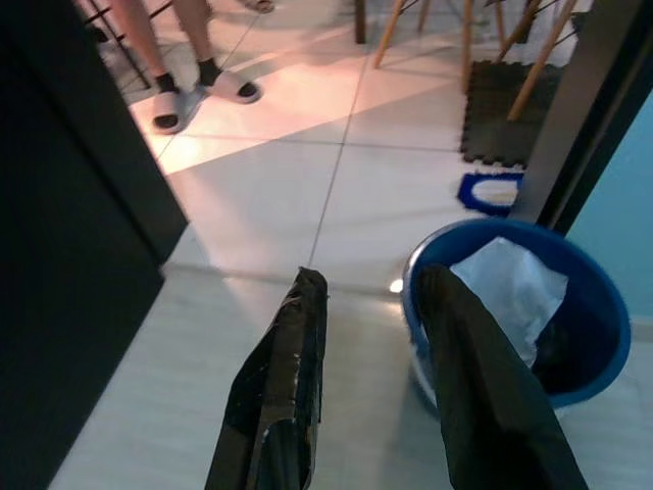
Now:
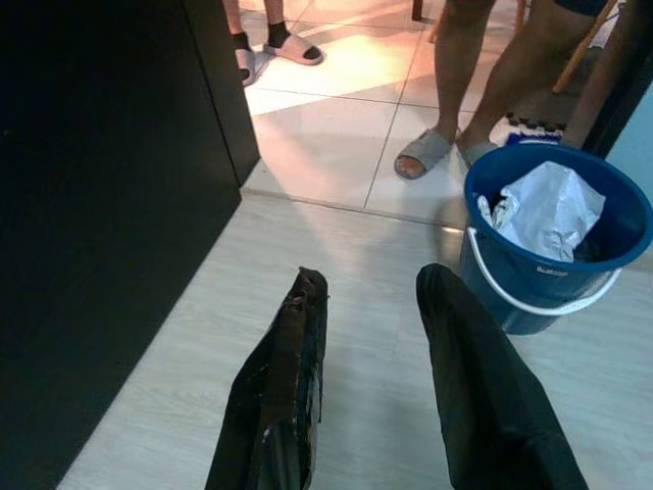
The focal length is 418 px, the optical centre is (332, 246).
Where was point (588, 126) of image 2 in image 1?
[542, 190]
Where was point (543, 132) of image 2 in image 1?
[501, 168]
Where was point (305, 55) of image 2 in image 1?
[240, 92]
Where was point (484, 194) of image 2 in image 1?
hidden
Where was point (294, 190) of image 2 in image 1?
[226, 262]
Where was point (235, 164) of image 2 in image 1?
[150, 239]
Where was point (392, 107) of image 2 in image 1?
[336, 149]
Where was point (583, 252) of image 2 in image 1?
[548, 338]
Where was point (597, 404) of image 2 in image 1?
out of view
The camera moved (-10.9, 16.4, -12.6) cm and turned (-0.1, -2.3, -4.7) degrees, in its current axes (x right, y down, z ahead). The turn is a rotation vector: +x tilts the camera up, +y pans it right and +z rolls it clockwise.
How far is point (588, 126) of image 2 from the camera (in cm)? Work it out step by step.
Match in image 1: (542, 190)
Lens distortion: small
With the camera's turn undone = (542, 190) rotated by (0.1, 2.3, 4.7) degrees = (568, 207)
Shift in y = 207 − 126 = 81 px
Pixels from centre = 207 − 246 = -39 px
Depth = (focal length × move down − pixels from centre × move ahead) ÷ shift = (418 × 16.4 − (-39) × (-12.6)) ÷ 81 = (6855.2 − 491.4) ÷ 81 = 6363.8 ÷ 81 = 78.6 cm
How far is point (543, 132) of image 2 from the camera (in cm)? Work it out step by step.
Match in image 1: (501, 168)
Lens distortion: small
With the camera's turn undone = (501, 168) rotated by (0.1, 2.3, 4.7) degrees = (527, 181)
Shift in y = 181 − 132 = 49 px
Pixels from centre = 181 − 246 = -65 px
Depth = (focal length × move down − pixels from centre × move ahead) ÷ shift = (418 × 16.4 − (-65) × (-12.6)) ÷ 49 = (6855.2 − 819) ÷ 49 = 6036.2 ÷ 49 = 123.2 cm
